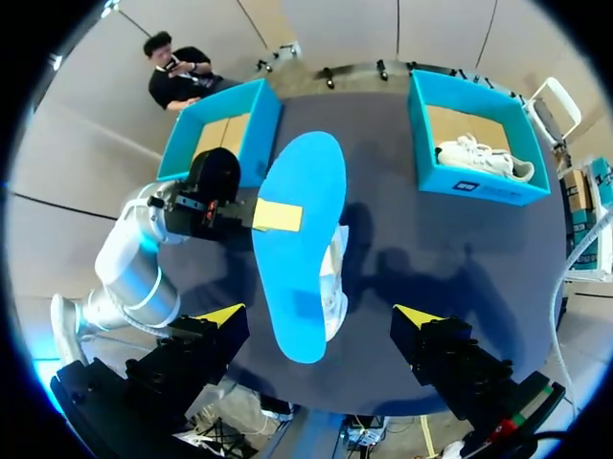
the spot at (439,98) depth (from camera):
414 mm
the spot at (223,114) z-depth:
583 mm
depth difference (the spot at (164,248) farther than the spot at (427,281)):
205 mm
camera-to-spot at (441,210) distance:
430 mm
